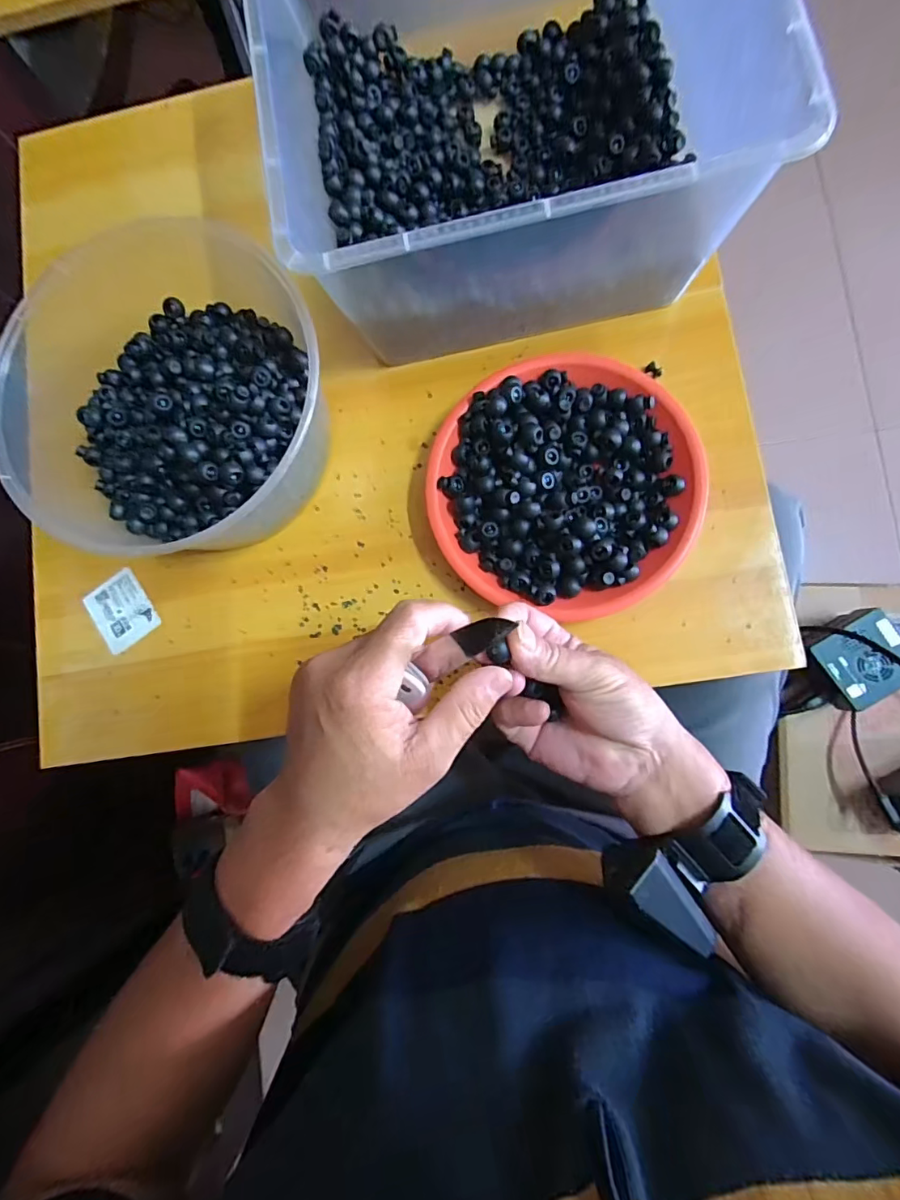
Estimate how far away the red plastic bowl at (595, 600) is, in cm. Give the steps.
Opposite edges: (425, 488), (709, 488)
Physical span ~ 21.0 cm
Span in pixels = 709 - 425 = 284 px
Focal length ~ 510 px
Depth = focal length * physical span / span in pixels = 510 * 21.0 / 284 = 37.7 cm
